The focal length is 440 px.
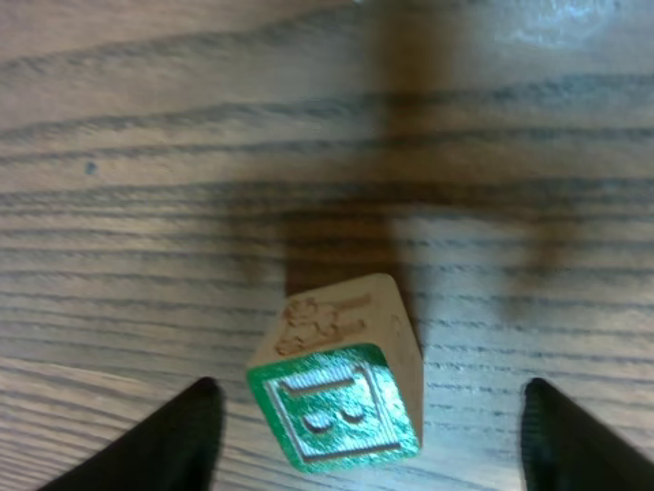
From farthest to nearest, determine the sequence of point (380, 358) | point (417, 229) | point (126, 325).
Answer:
point (126, 325) > point (417, 229) > point (380, 358)

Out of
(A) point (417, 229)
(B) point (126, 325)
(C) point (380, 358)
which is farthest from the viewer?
(B) point (126, 325)

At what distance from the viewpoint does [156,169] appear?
0.112 meters

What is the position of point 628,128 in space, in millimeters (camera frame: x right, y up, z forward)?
(62, 24, 85)

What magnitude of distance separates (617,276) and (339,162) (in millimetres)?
69

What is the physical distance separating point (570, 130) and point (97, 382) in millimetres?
150

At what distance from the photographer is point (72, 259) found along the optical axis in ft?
0.419

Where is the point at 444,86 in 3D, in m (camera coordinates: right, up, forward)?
(0.025, 0.033, 0.090)

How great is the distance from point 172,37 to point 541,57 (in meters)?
0.078

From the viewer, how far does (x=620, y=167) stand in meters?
0.088

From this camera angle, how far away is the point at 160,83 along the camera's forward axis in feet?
0.340

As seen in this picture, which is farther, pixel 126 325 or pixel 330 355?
pixel 126 325

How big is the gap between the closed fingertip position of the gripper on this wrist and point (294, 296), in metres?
0.033

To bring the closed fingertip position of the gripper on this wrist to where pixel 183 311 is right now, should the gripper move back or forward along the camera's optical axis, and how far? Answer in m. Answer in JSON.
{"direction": "forward", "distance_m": 0.031}

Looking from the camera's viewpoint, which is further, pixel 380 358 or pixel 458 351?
pixel 458 351

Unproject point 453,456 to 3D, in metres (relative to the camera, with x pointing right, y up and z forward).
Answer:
(0.037, -0.061, 0.125)

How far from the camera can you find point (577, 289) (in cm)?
9.9

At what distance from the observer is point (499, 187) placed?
9.5cm

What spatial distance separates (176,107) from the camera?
0.344 feet

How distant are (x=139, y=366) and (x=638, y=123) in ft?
0.472

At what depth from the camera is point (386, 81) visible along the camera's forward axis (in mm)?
93

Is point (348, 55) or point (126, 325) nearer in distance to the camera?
point (348, 55)

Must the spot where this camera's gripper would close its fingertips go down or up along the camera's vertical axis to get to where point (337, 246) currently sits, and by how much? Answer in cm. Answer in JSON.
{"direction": "up", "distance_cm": 3.4}

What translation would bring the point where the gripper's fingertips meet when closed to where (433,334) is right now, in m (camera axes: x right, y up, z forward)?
(0.020, 0.011, 0.017)

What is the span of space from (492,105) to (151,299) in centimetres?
10.1

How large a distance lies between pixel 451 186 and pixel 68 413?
5.61 inches

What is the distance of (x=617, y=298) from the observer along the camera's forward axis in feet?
0.321
